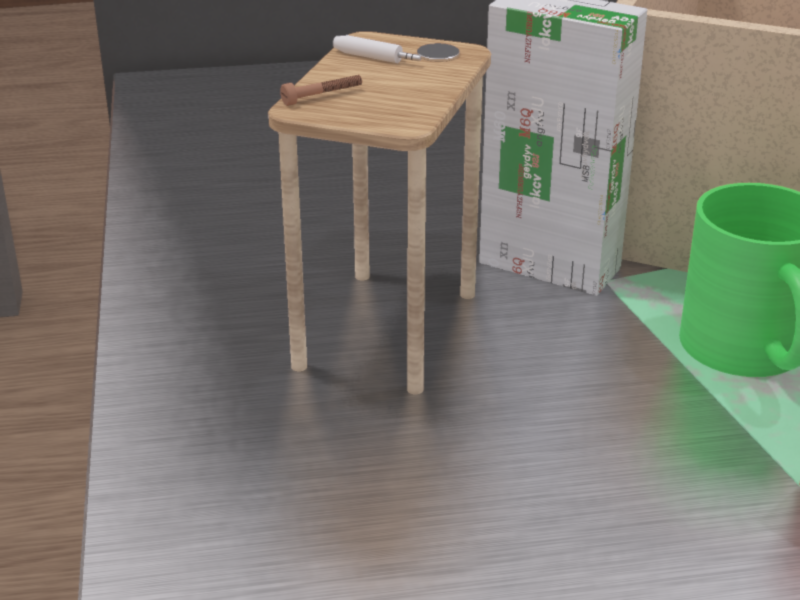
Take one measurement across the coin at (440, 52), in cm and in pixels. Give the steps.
Physical size ≈ 2.4 cm
Edge pixels: (417, 52), (459, 52)
Apparent size = 459 − 417 = 42 px
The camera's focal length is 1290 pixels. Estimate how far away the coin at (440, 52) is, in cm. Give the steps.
Depth = focal length × physical size / apparent size = 1290 × 2.4 / 42 = 73.7 cm
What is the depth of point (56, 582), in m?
1.894
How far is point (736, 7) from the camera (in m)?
1.007
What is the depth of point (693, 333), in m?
0.763
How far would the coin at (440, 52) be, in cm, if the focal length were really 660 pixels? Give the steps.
Depth = focal length × physical size / apparent size = 660 × 2.4 / 42 = 37.7 cm
